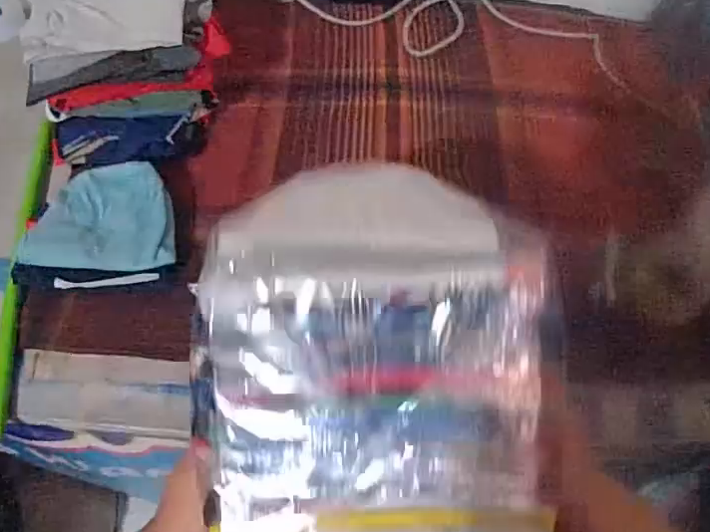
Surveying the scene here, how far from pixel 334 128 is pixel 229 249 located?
1.565 ft

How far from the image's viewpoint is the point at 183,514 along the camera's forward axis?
0.314 metres

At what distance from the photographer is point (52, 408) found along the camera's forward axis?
56.3 centimetres

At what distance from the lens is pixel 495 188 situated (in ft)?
2.209

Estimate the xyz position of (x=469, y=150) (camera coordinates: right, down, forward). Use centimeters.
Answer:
(13.4, -13.6, 70.2)

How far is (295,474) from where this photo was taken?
28.0 cm

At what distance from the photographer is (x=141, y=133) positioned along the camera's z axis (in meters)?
0.639

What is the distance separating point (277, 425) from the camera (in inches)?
10.88

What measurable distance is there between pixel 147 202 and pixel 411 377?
0.408 metres

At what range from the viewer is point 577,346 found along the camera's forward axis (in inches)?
22.89

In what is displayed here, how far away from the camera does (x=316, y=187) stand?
0.286m

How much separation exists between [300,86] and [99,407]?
1.491 ft

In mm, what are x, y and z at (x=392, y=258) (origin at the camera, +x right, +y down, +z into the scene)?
(16, -3, 265)

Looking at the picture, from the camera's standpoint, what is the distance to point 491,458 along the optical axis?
10.93 inches

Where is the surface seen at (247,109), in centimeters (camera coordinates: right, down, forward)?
(-13.0, -19.5, 73.2)

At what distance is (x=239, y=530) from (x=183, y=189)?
456mm
